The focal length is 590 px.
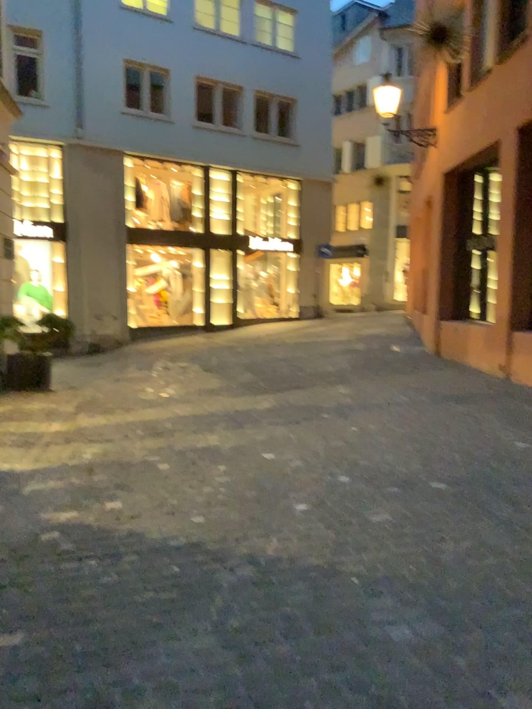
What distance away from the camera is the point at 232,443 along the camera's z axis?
4.89 meters

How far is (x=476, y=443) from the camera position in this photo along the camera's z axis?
14.8ft

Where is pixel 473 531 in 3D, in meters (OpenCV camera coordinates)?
(1.04, 0.92, 2.92)

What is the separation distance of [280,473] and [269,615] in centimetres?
178

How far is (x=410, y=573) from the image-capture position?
254 cm

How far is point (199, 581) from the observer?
2547 mm

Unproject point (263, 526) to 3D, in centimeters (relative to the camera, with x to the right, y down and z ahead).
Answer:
(-1, 95, 311)

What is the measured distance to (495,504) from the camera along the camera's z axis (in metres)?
3.28

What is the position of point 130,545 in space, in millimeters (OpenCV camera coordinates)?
(-670, 990, 2930)

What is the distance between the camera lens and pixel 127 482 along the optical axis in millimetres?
3943

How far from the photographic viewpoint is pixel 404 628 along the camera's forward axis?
213cm

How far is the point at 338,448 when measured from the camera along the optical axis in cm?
459

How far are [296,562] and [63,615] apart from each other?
101 centimetres

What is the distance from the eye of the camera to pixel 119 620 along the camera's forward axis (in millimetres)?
2279

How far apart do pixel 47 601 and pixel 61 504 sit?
1.19 metres

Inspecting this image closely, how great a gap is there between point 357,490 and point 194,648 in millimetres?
1728

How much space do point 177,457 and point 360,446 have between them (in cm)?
143
